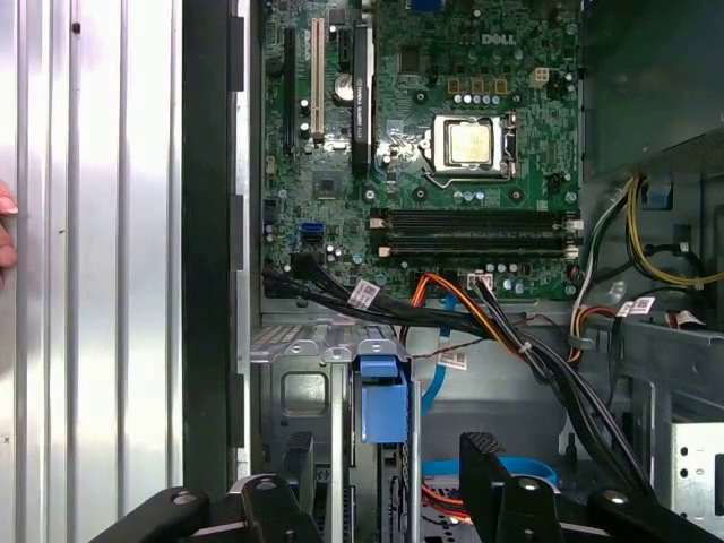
camera depth of pixel (x=226, y=414):
189 mm.
pixel (x=695, y=35) / pixel (x=572, y=55) distance:
114 mm.
pixel (x=67, y=415) behind pixel (x=695, y=459) (depth):
154 mm.
pixel (x=651, y=291) distance from pixel (x=695, y=459):
177 mm.
